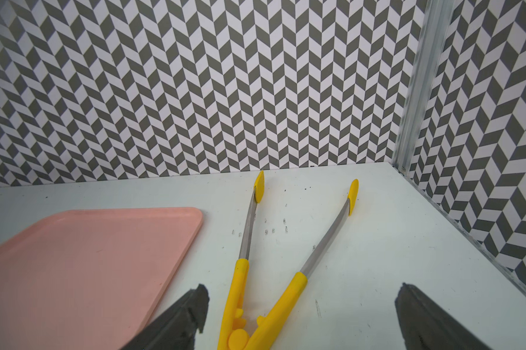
L/R of the pink tray @ (81, 274) w.r.t. gripper:
left
the pink tray @ (81, 274) depth (cm):
25
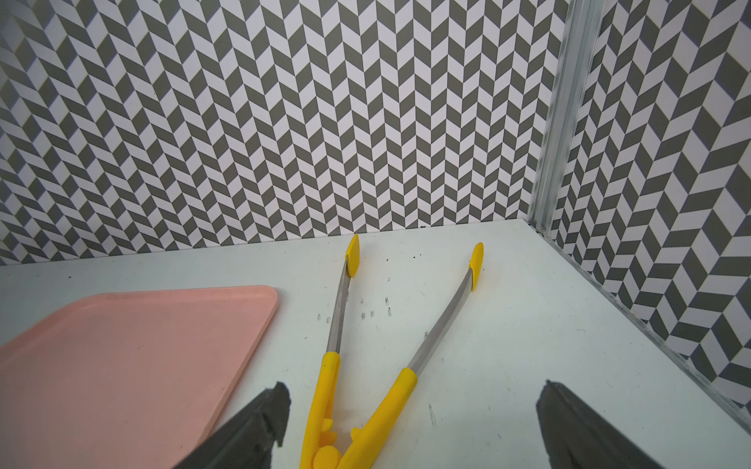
L/R of the pink tray @ (118, 378) w.r.t. gripper:
left
the pink tray @ (118, 378) depth (cm):
25
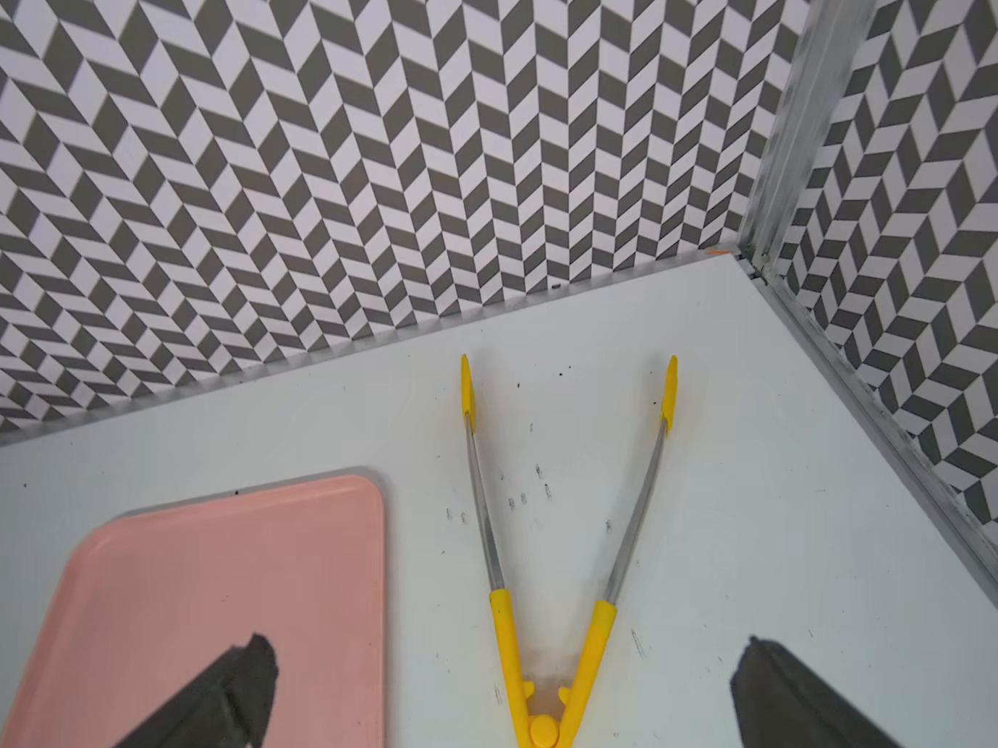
L/R of the pink tray @ (182, 579) w.r.t. gripper:
left
the pink tray @ (182, 579) depth (cm):
40
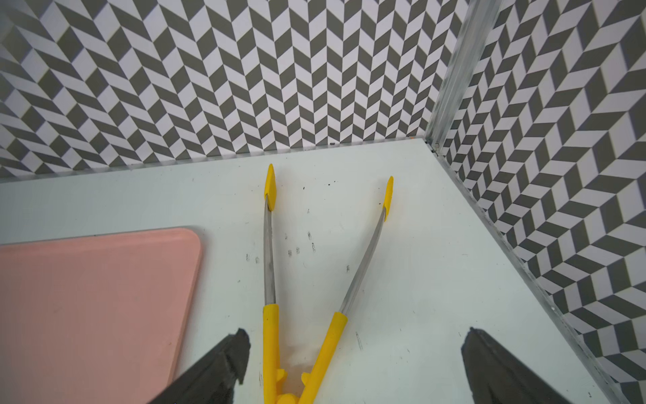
L/R of the pink tray @ (95, 296) w.r.t. gripper:
left
the pink tray @ (95, 296) depth (cm):
25
